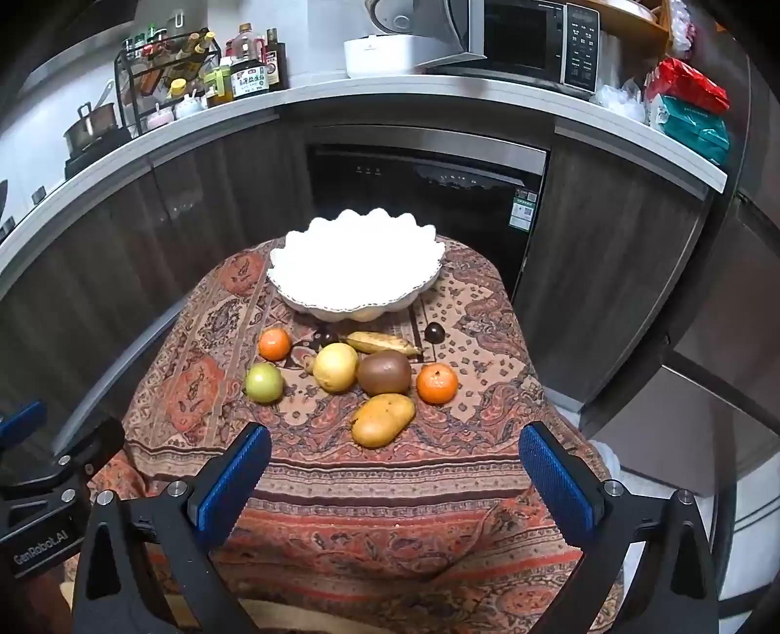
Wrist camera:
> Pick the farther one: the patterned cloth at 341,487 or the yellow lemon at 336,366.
The yellow lemon, by depth.
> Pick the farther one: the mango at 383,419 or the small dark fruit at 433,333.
The small dark fruit, by depth.
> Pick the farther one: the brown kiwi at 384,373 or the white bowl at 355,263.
The white bowl, by depth.
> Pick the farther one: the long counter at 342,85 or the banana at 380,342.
The long counter, by depth.
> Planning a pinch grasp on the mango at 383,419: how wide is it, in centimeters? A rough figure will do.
It's about 5 cm across.
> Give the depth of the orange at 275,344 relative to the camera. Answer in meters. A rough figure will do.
0.38 m, roughly.
